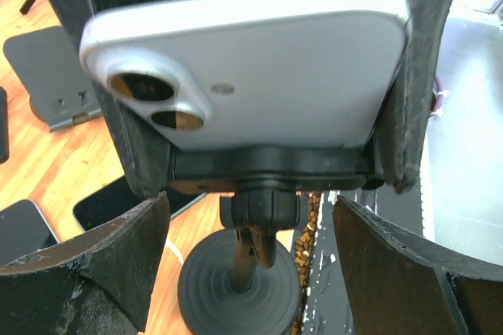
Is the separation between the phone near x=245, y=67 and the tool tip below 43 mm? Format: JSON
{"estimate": false}
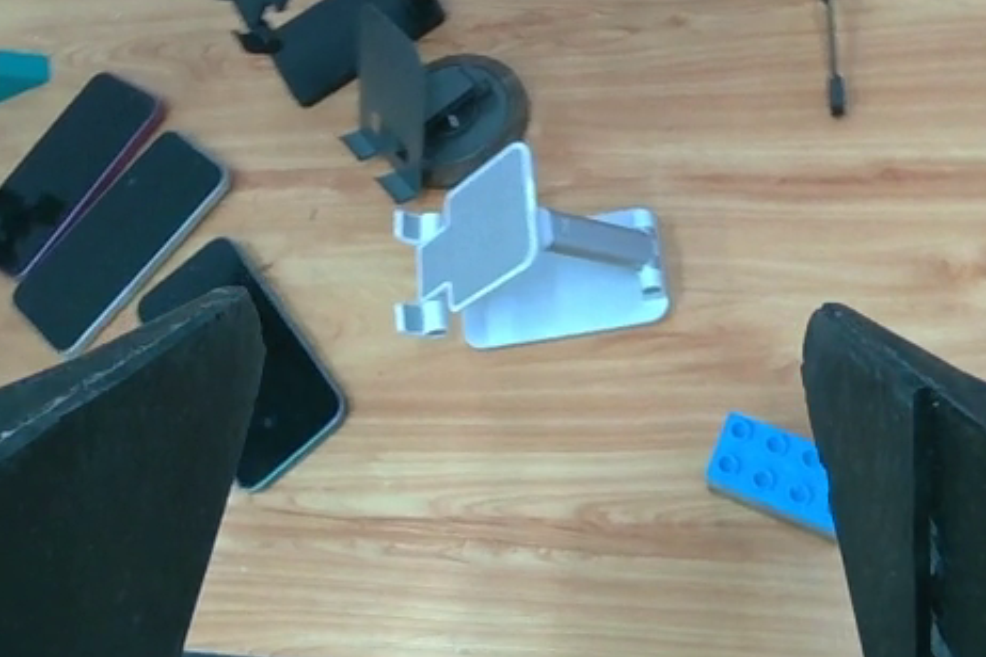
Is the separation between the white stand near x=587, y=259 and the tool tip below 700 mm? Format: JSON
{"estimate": true}
